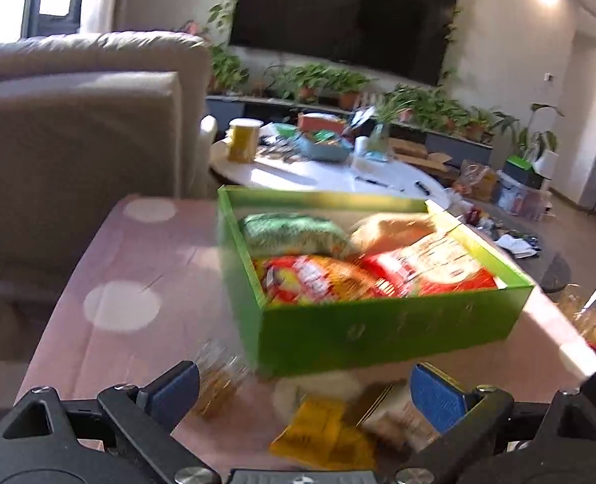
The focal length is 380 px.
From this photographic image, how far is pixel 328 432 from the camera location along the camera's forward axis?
0.676ft

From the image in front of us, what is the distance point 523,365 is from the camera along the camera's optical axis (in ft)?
1.027

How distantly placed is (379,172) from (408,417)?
1.065 meters

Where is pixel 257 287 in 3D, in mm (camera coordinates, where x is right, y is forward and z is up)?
(-26, 244, -29)

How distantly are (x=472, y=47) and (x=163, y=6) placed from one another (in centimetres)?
232.0

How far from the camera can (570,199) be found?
11.827ft

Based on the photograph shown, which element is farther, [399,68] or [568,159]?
[568,159]

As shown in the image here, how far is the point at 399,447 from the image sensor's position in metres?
0.207

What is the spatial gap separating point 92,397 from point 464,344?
31.9 centimetres

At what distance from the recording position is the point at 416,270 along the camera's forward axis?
1.113 feet

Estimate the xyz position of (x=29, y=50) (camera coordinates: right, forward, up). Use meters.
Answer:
(-0.449, 0.455, 0.338)

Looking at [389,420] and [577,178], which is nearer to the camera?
[389,420]

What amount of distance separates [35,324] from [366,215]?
969mm

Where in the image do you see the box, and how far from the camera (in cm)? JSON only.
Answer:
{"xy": [383, 331], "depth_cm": 27.4}

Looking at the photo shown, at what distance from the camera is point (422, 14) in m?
2.328

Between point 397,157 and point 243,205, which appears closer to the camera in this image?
point 243,205

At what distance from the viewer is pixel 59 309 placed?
0.280 metres

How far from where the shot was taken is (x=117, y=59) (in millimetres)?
515
